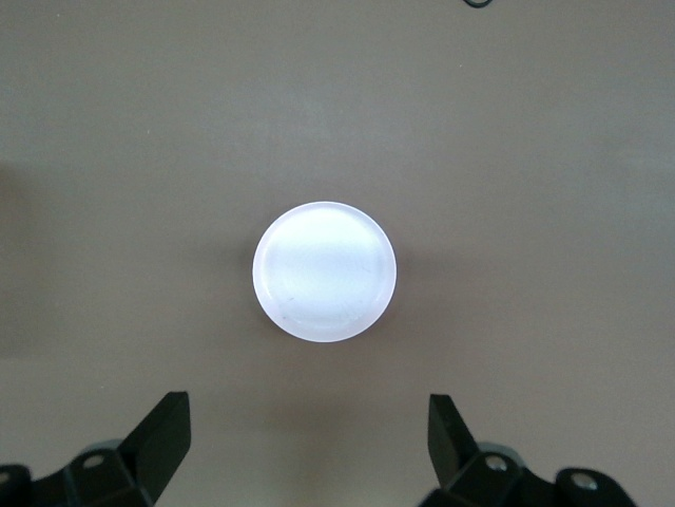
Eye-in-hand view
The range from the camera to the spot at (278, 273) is 53.9 cm.
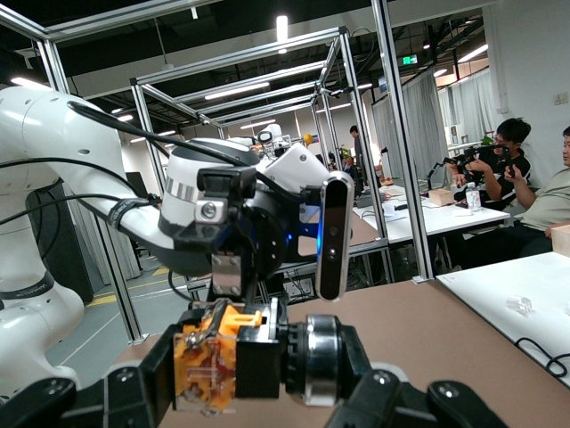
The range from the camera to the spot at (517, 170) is 245.8 cm.
